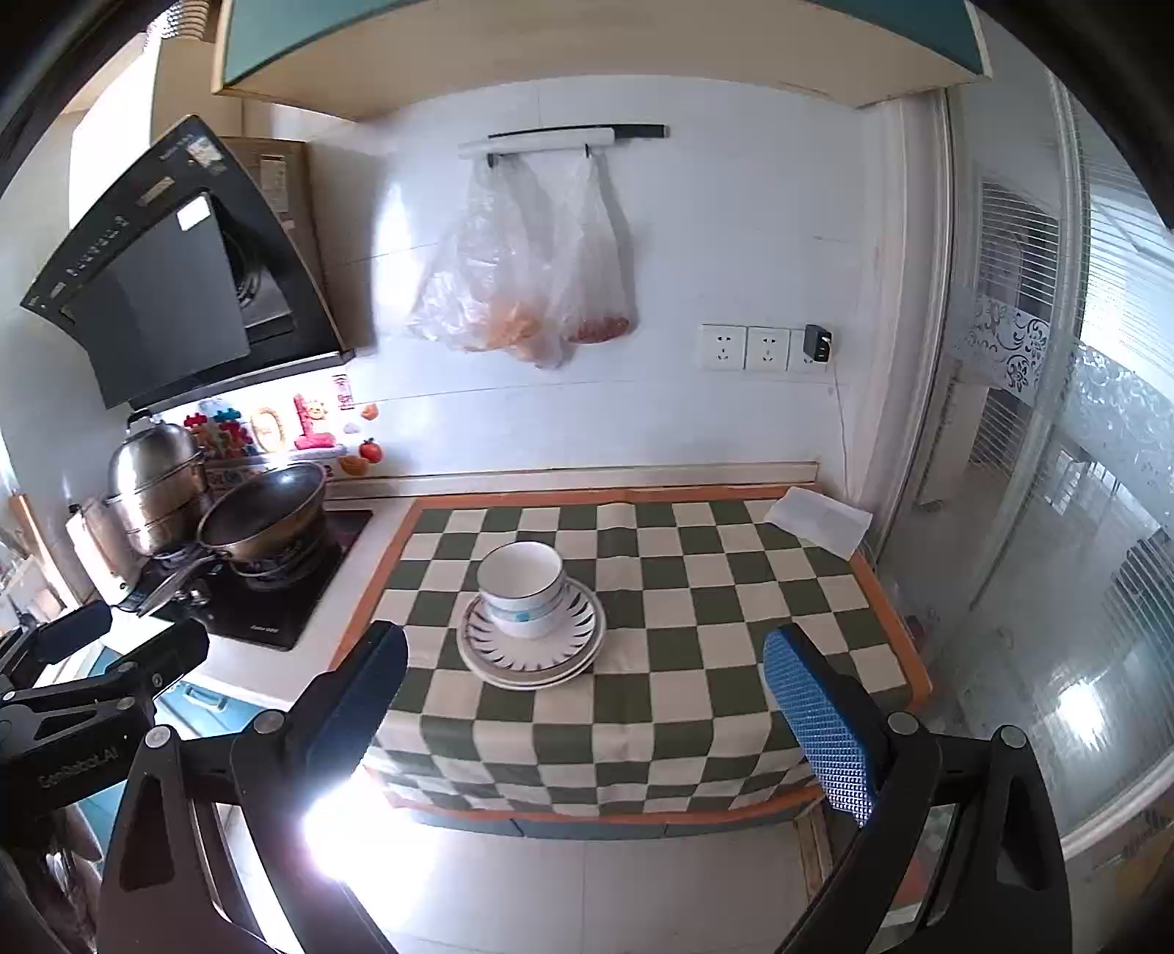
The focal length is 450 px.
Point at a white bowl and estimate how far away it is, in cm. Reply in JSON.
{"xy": [519, 577], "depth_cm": 59.2}
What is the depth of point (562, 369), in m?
0.84
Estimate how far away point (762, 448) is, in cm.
91.8
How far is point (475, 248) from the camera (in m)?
0.60
